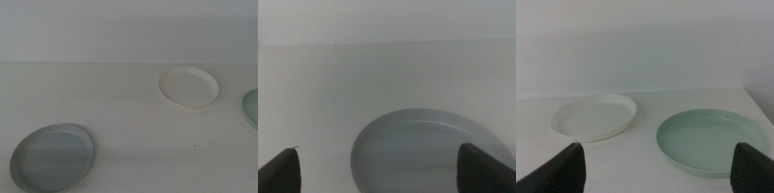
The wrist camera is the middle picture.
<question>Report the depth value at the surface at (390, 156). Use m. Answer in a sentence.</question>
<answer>It's about 0.315 metres away.</answer>
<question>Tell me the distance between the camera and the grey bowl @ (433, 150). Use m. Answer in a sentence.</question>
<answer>Its depth is about 0.326 metres.</answer>
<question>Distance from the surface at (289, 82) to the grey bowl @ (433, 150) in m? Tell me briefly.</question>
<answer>About 0.287 metres, straight-line.</answer>
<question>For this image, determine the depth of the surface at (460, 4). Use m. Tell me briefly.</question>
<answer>0.587 metres or so.</answer>
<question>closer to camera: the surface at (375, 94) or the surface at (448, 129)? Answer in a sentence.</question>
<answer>The surface at (448, 129) is the nearer one.</answer>
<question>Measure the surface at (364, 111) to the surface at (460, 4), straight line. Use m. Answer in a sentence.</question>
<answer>It's about 0.358 metres.</answer>
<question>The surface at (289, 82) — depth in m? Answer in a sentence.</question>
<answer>The surface at (289, 82) sits about 0.462 metres away.</answer>
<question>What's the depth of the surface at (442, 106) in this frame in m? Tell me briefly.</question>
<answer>Close to 0.407 metres.</answer>
